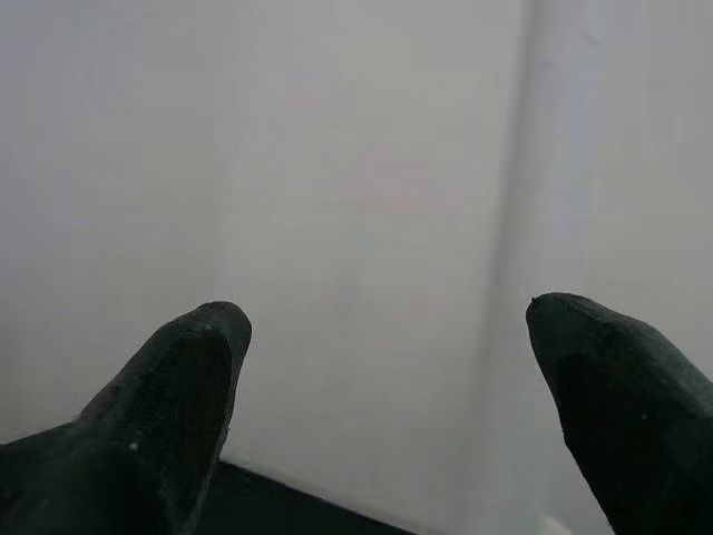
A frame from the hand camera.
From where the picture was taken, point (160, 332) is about 8 centimeters away.
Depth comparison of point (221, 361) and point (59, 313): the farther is point (59, 313).
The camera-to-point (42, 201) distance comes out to 82 centimeters.
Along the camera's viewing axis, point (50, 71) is 81 centimeters out.
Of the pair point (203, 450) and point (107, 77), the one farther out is point (107, 77).
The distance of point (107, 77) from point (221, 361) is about 90 centimeters.
